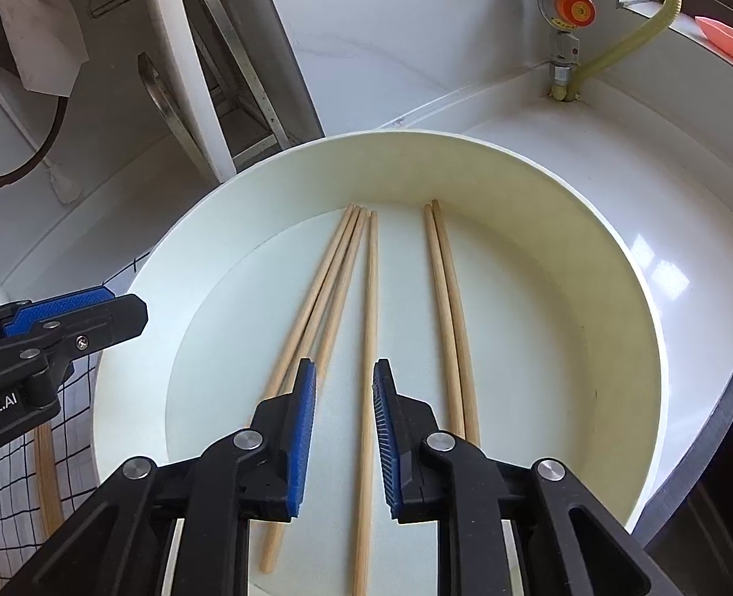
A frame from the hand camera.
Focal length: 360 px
Given the spot at pixel [346, 430] and the spot at pixel [268, 412], return the one farther from the camera. The spot at pixel [346, 430] sits farther back.
how about the spot at pixel [571, 202], is it farther than 30cm from the camera no
Estimate the distance from the camera to the spot at pixel [392, 25]. Maybe 21.7cm.
Distance between the spot at pixel [415, 90] and the spot at pixel [511, 26] please I get 14.0cm.
What distance separates the spot at pixel [268, 412] from the spot at pixel [571, 202]? My estimate is 16.7cm.
How far off is the spot at pixel [294, 288] from whoever took this picture? It's about 23.1cm away.
how far is it the spot at pixel [294, 288] to the spot at pixel [392, 25] Around 21.4cm.
